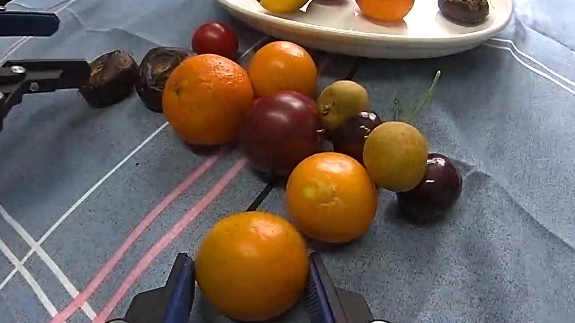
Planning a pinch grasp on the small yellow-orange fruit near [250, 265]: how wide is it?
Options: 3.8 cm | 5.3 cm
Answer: 3.8 cm
